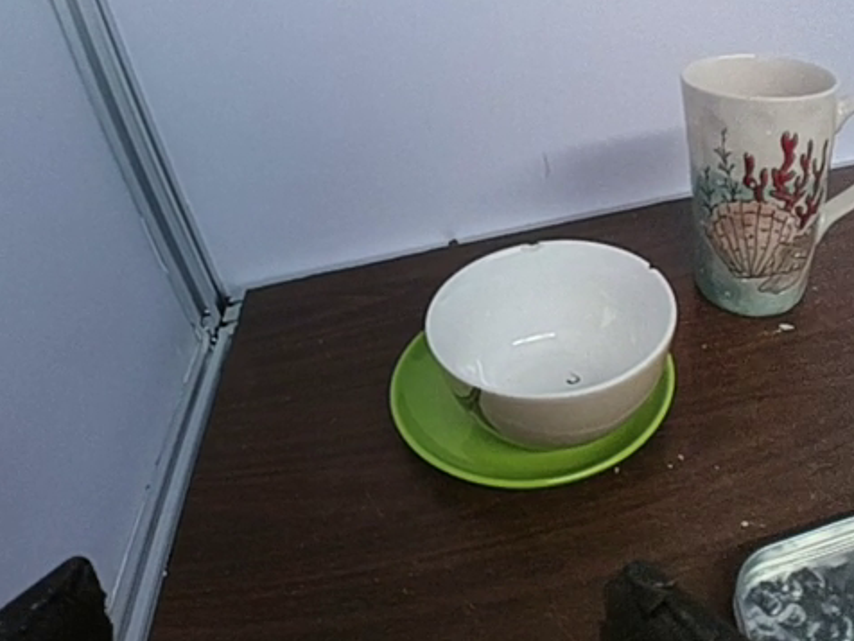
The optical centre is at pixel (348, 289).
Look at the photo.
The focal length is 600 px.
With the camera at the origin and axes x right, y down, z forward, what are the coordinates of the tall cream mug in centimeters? (21.5, -5.5, 25.7)
